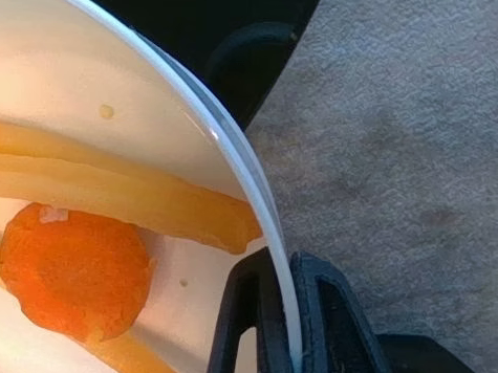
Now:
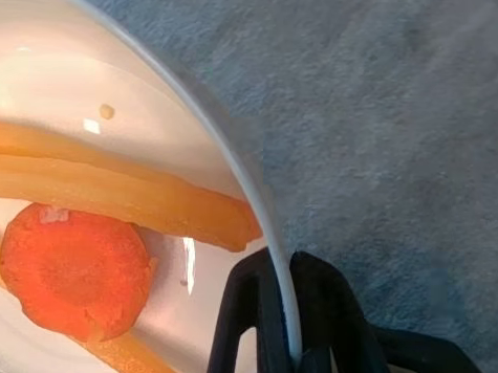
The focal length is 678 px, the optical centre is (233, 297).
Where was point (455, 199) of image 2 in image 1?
out of view
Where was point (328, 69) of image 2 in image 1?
[387, 205]
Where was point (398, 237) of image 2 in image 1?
[473, 344]
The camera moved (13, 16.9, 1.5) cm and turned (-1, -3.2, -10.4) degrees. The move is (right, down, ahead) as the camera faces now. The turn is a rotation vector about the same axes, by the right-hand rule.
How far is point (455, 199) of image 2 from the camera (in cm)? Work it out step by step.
In image 1: out of view, so can't triangulate
Depth ≈ 75.7 cm
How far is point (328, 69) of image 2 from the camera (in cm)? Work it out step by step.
In image 1: (387, 205)
Lens distortion: small
Corrected for the turn = (387, 205) rotated by (1, 3.2, 10.4) degrees = (443, 225)
Shift in y = 225 - 69 = 156 px
Pixels from centre = 225 - 297 = -72 px
Depth = (focal length × move down - pixels from centre × move ahead) / shift = (678 × 16.9 - (-72) × 1.5) / 156 = (11458.2 - (-108)) / 156 = 11566.2 / 156 = 74.1 cm
